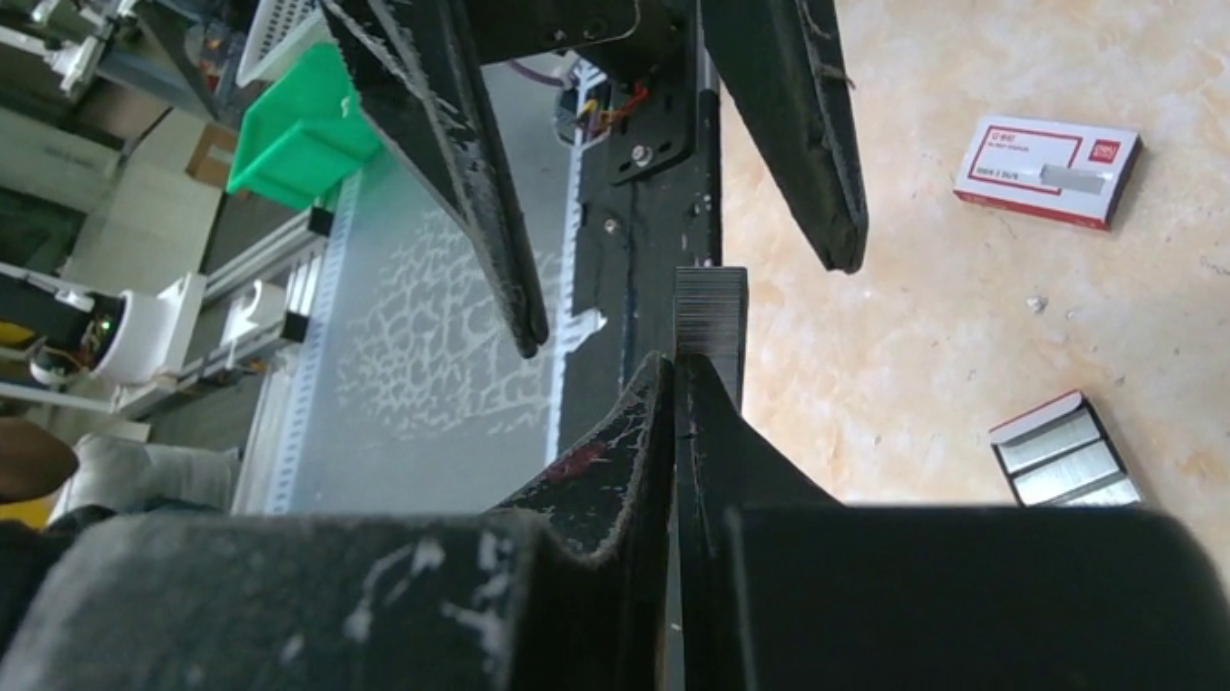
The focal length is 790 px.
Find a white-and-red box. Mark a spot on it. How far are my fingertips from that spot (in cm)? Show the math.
Where the fingertips would meet: pixel (679, 369), depth: about 14.9 cm
White-and-red box: pixel (1044, 165), depth: about 33.0 cm
Forward = object depth - fingertip depth = 33.0 - 14.9 = 18.1 cm
Right of the fingertips: about 14.9 cm
Down from the fingertips: about -6.1 cm
Straight-line distance = sqrt(forward^2 + right^2 + down^2) = sqrt(18.1^2 + 14.9^2 + (-6.1)^2) = 24.2 cm
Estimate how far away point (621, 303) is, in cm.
48.6
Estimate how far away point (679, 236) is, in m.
0.479
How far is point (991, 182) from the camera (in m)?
0.343
